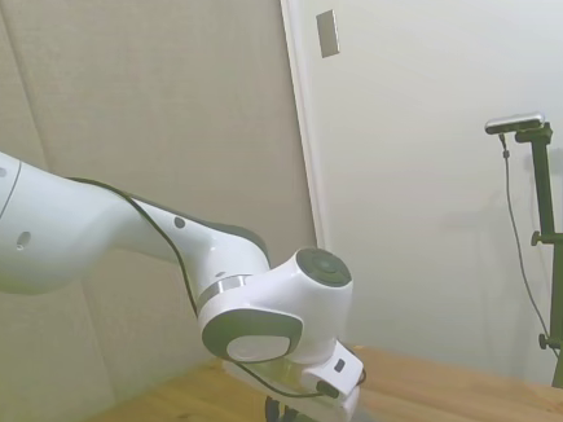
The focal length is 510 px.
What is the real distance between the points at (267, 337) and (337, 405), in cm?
18.3
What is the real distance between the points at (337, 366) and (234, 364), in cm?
15.6
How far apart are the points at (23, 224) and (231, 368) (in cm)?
38.3
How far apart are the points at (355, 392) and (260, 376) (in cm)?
13.5
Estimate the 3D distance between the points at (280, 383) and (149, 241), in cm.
26.6
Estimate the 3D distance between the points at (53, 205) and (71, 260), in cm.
4.8
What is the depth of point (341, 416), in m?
0.69
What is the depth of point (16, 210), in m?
0.39
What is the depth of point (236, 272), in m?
0.58
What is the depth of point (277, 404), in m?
0.74
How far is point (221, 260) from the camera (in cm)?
59.2
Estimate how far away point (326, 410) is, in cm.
70.0
